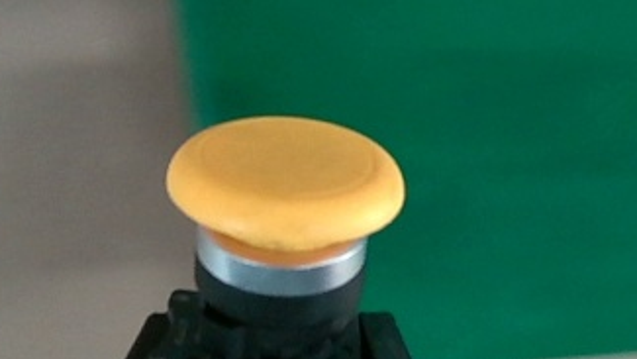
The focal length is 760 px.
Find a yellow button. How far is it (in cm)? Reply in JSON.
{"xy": [279, 185], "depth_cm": 11.9}
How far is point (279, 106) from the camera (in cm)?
21.2
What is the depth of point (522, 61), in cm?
20.8
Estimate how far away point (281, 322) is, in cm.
11.7
